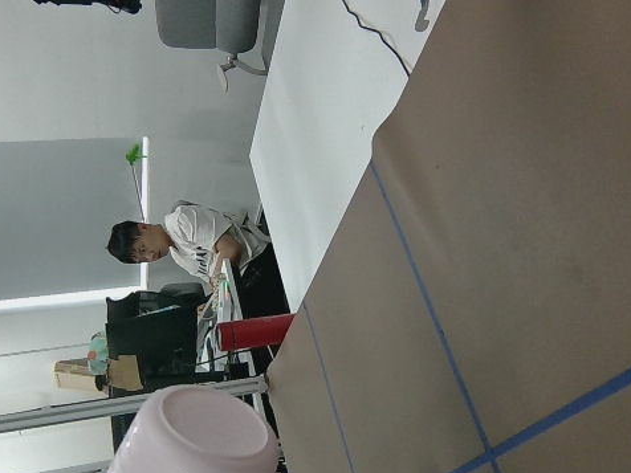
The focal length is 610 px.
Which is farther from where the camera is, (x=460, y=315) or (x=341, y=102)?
(x=341, y=102)

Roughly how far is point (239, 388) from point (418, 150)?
87.9 cm

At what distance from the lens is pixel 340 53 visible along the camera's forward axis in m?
1.153

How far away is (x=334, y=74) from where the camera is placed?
1181 mm

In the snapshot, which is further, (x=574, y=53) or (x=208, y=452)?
(x=574, y=53)

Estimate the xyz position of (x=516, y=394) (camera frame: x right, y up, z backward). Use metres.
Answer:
(0.189, -0.149, -0.585)

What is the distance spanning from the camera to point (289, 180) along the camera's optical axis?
1.495m

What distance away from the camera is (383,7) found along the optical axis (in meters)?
0.980

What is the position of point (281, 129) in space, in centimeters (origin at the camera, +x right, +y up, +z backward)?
(-8.4, 26.5, -151.8)

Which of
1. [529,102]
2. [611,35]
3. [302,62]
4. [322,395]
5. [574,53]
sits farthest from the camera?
[302,62]

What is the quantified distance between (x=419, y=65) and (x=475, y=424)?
1.299 feet

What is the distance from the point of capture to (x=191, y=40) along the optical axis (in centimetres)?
261.4

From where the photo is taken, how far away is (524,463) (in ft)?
1.912

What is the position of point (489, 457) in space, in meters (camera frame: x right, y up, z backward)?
(0.179, -0.227, -0.633)

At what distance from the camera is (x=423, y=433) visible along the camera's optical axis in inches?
29.97

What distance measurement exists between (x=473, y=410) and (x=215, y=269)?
6.552ft

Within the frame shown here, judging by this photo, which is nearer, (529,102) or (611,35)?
(611,35)

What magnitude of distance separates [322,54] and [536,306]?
822 millimetres

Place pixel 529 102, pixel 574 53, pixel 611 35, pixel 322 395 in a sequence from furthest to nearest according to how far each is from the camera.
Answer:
1. pixel 322 395
2. pixel 529 102
3. pixel 574 53
4. pixel 611 35

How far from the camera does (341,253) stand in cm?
95.9

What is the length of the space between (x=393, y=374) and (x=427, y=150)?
31.1 cm

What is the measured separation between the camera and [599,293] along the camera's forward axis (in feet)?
1.577

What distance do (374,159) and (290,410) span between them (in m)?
0.680
